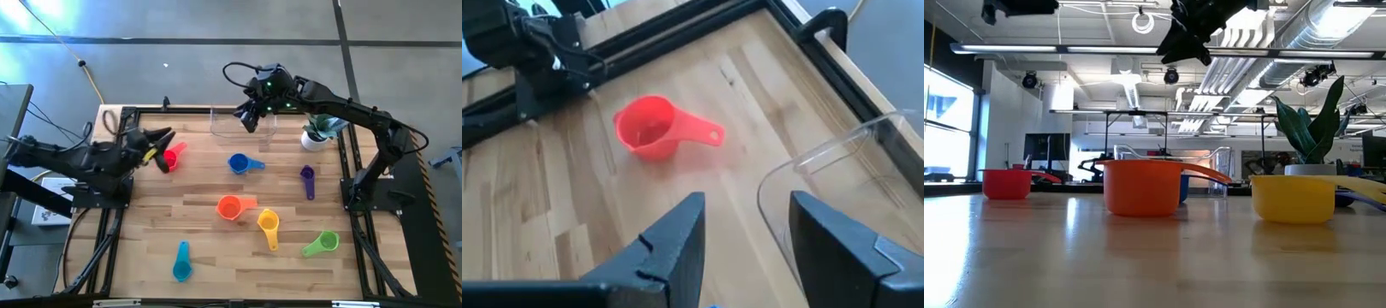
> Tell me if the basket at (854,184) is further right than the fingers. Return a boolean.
true
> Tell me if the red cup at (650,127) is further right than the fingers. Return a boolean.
false
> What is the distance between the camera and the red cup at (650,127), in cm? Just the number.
48.0
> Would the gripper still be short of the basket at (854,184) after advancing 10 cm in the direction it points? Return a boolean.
true
